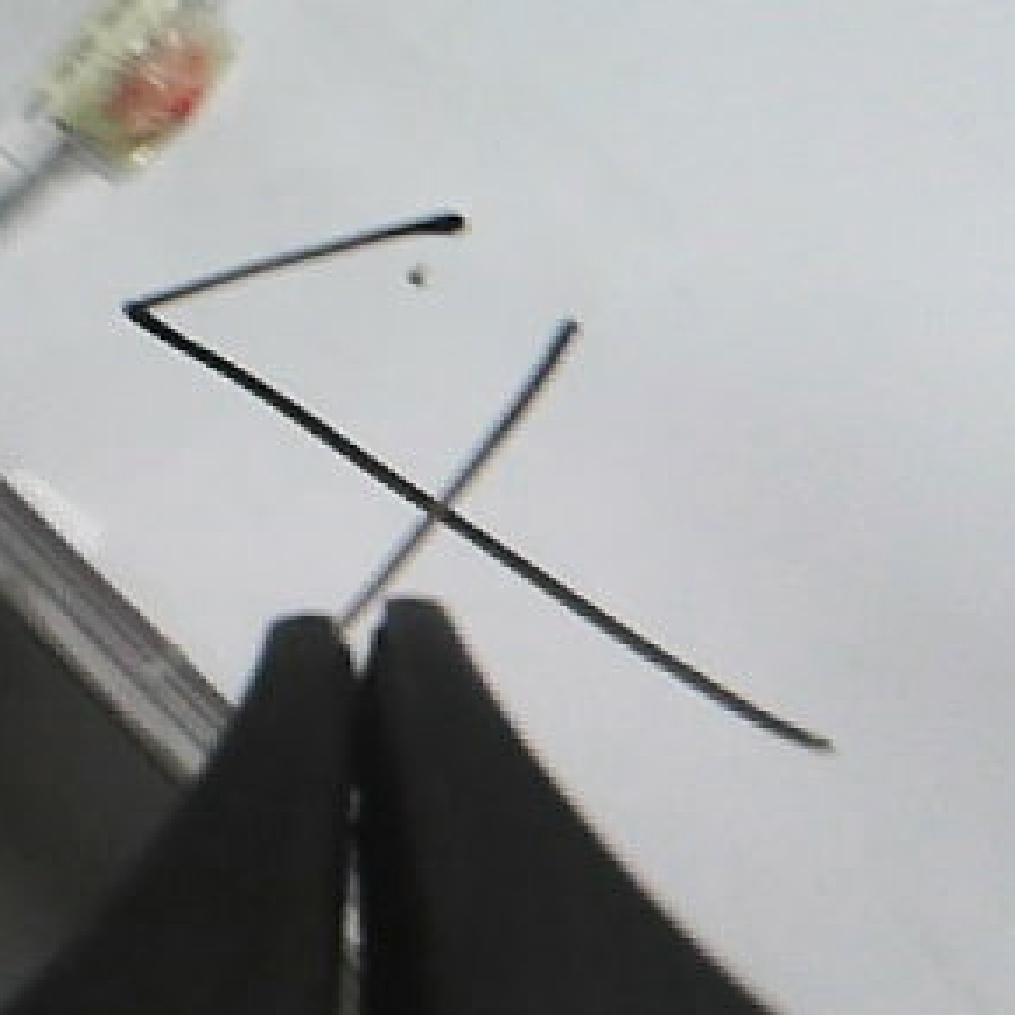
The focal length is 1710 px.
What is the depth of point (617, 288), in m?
0.374
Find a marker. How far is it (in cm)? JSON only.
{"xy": [145, 54], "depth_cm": 40.7}
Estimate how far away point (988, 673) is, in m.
0.326
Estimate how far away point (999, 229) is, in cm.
35.4
